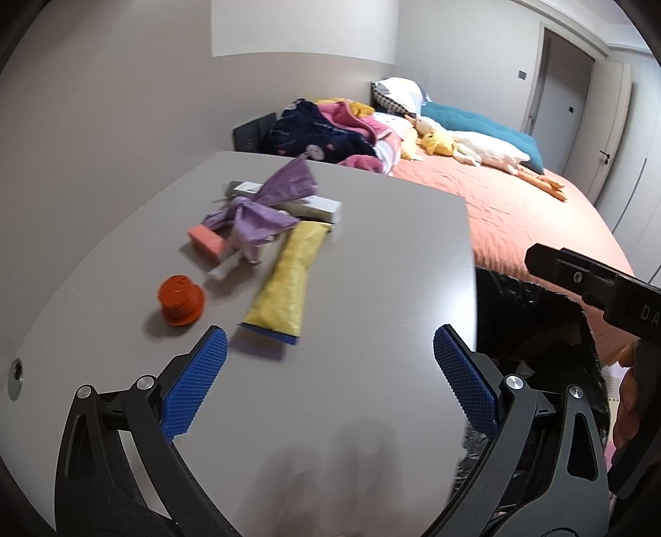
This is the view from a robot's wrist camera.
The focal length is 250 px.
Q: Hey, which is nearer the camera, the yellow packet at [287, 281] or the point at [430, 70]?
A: The yellow packet at [287, 281].
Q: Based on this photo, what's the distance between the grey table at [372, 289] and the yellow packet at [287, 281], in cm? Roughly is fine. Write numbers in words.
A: Eight centimetres.
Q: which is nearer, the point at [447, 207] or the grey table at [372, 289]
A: The grey table at [372, 289].
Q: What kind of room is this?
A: It looks like a bedroom.
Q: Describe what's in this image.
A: A gripper with two fingers faces a table holding a yellow packet, a crumpled purple wrapper, an orange-red cap and a few other small items, with a bed covered in clothes and soft toys behind it.
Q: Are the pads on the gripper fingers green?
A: No, they're blue.
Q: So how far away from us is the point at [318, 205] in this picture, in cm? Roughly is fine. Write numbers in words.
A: Twenty-eight centimetres.
